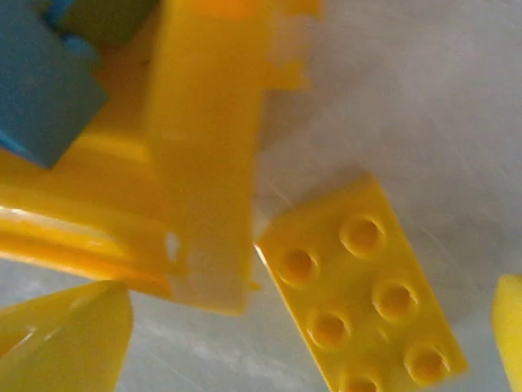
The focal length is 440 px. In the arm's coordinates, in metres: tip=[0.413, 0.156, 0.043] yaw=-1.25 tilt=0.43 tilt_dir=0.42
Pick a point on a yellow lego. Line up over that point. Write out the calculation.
Yellow lego: pixel (342, 262)
Where the gripper would land: (311, 287)
Gap right in the picture ~ 0.007 m
Gap up in the picture ~ 0.006 m
Picture right, in the arm's axes = (cos(yaw), sin(yaw)) = (cos(-1.25), sin(-1.25)) = (0.315, -0.949)
Picture up, in the arm's axes = (-sin(yaw), cos(yaw)) = (0.949, 0.315)
Move = gap right * picture right + gap up * picture up = 0.007 * (0.315, -0.949) + 0.006 * (0.949, 0.315) = (0.008, -0.005) m
Goal = tip + move = (0.413, 0.156) + (0.008, -0.005) = (0.421, 0.151) m
Length of the move = sqrt(0.008**2 + (-0.005)**2) = 0.009 m
Lined up already (within 0.02 m)? 0.009 < 0.02, so yes
